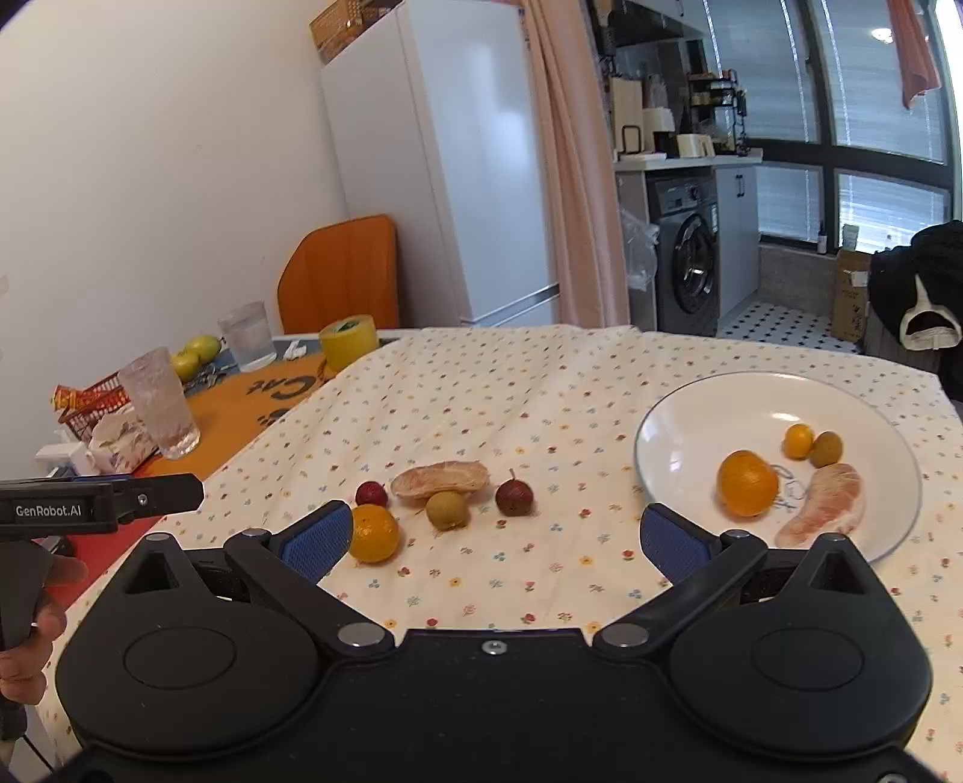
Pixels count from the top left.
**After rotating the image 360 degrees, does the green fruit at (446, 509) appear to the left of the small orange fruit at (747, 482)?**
Yes

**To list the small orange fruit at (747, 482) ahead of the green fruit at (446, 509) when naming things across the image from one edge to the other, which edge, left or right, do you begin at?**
Right

